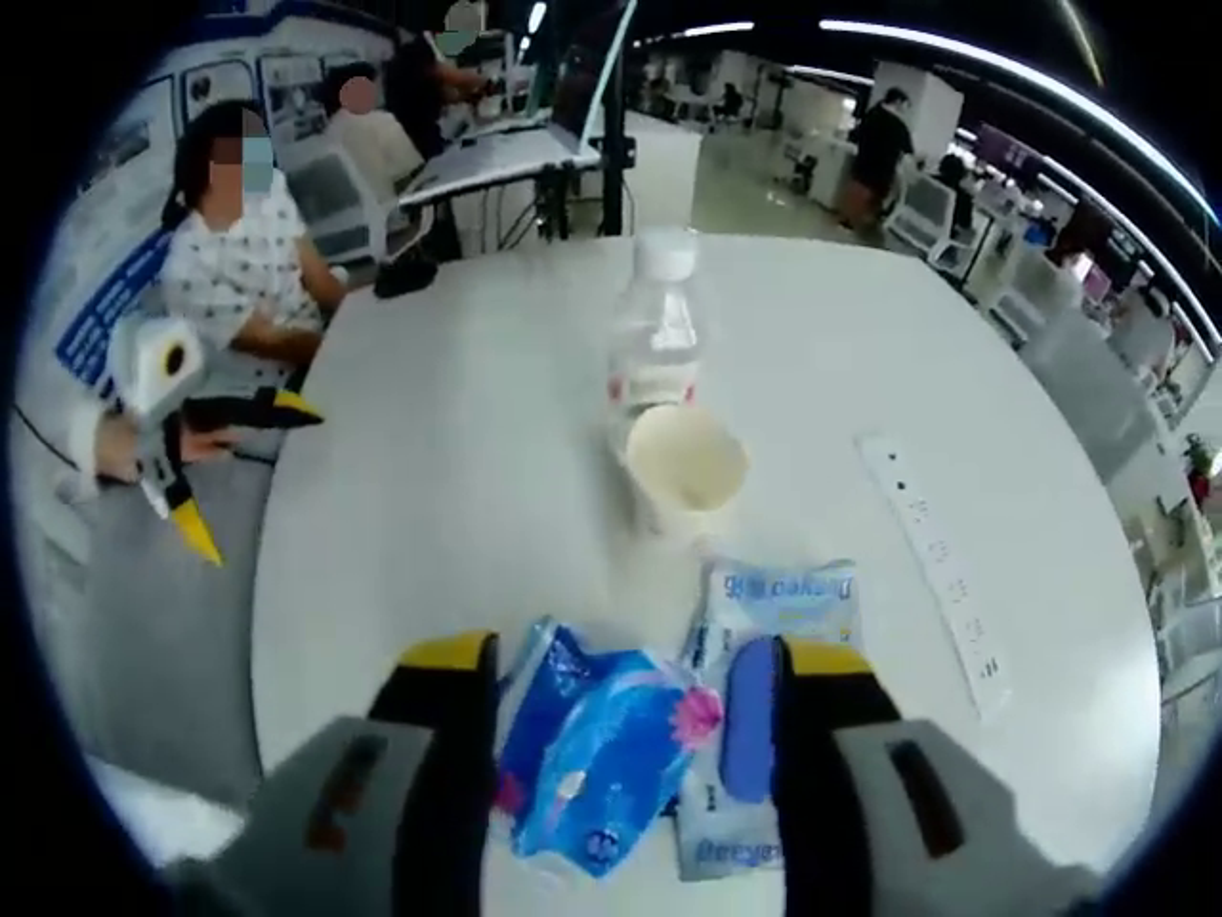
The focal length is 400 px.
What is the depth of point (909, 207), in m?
1.66
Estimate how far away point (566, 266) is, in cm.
49.3
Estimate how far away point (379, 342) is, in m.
0.40
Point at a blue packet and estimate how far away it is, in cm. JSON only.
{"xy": [590, 747], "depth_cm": 15.9}
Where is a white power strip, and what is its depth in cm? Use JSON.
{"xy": [932, 568], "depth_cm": 26.1}
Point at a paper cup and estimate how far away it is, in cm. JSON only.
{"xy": [688, 463], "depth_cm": 22.5}
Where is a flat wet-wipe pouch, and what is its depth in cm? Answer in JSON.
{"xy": [778, 602], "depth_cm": 23.6}
